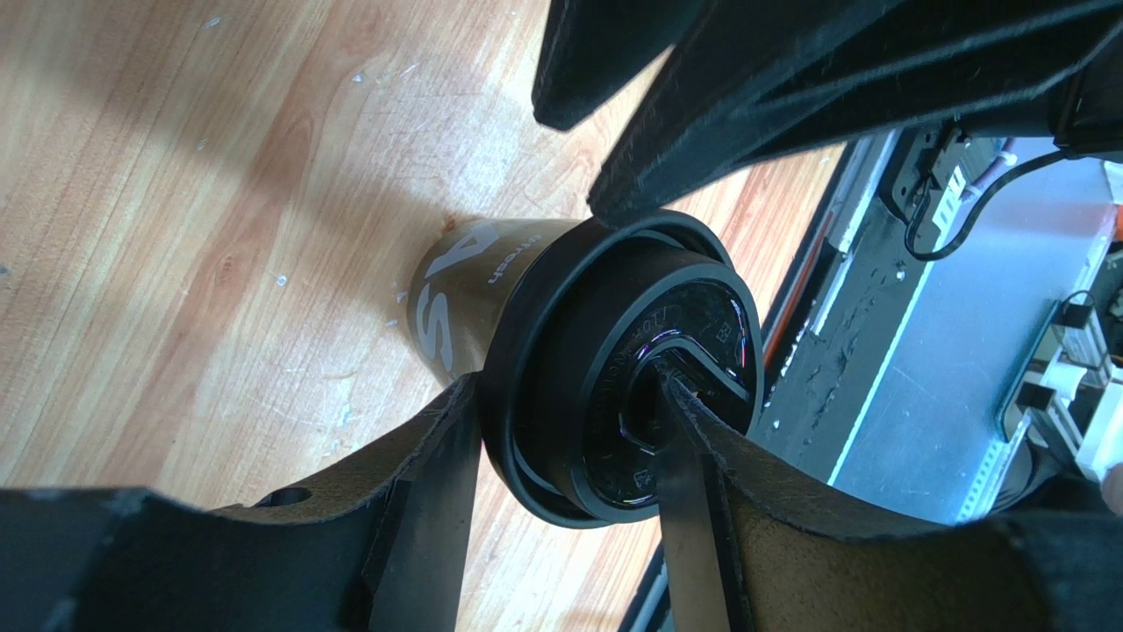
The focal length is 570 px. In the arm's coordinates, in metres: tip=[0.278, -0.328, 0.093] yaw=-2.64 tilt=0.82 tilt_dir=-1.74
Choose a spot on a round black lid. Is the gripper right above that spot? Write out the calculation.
Round black lid: at (581, 396)
Going straight down, the gripper lands at: (566, 394)
Error right in the picture ≈ -0.013 m (measured in the arm's xy plane; from this camera angle, the point appears right of the landing spot)
Error up in the picture ≈ 0.010 m
Picture right, in the arm's axes = (cos(yaw), sin(yaw)) = (cos(-2.64), sin(-2.64)) = (-0.877, -0.481)
Picture up, in the arm's axes = (-sin(yaw), cos(yaw)) = (0.481, -0.877)
Move = error right * picture right + error up * picture up = -0.013 * (-0.877, -0.481) + 0.010 * (0.481, -0.877) = (0.016, -0.003) m
Target = tip + move = (0.278, -0.328) + (0.016, -0.003) = (0.294, -0.331) m
Distance to move = sqrt(0.016^2 + (-0.003)^2) = 0.016 m
Lined up (within 0.02 m)? 0.016 < 0.02, so yes
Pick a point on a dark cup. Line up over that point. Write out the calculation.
Dark cup: at (462, 283)
Going straight down, the gripper lands at: (566, 394)
Error right in the picture ≈ -0.013 m
Error up in the picture ≈ 0.024 m
Picture right, in the arm's axes = (cos(yaw), sin(yaw)) = (cos(-2.64), sin(-2.64)) = (-0.877, -0.481)
Picture up, in the arm's axes = (-sin(yaw), cos(yaw)) = (0.481, -0.877)
Move = error right * picture right + error up * picture up = -0.013 * (-0.877, -0.481) + 0.024 * (0.481, -0.877) = (0.023, -0.015) m
Target = tip + move = (0.278, -0.328) + (0.023, -0.015) = (0.301, -0.343) m
Distance to move = sqrt(0.023^2 + (-0.015)^2) = 0.027 m
Already lined up (within 0.02 m)? 0.027 >= 0.02, so no
